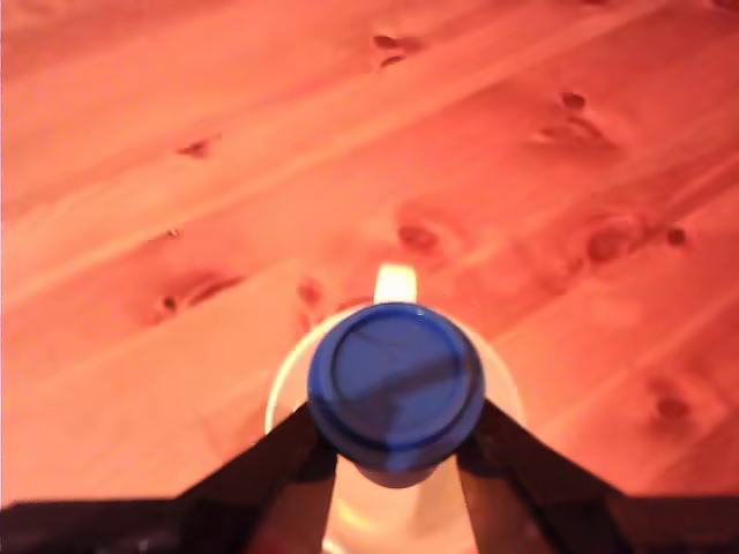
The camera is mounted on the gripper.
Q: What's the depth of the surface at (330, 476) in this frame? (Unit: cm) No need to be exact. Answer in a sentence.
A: The estimated depth of the surface at (330, 476) from the camera is 11 centimeters.
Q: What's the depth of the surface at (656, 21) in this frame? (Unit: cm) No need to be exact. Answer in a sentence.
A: The estimated depth of the surface at (656, 21) from the camera is 39 centimeters.
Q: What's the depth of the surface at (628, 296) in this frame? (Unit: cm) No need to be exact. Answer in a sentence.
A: The estimated depth of the surface at (628, 296) from the camera is 29 centimeters.
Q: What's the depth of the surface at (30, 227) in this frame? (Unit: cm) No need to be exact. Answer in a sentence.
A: The estimated depth of the surface at (30, 227) from the camera is 27 centimeters.
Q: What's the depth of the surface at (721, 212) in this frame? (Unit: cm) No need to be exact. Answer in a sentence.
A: The estimated depth of the surface at (721, 212) from the camera is 31 centimeters.
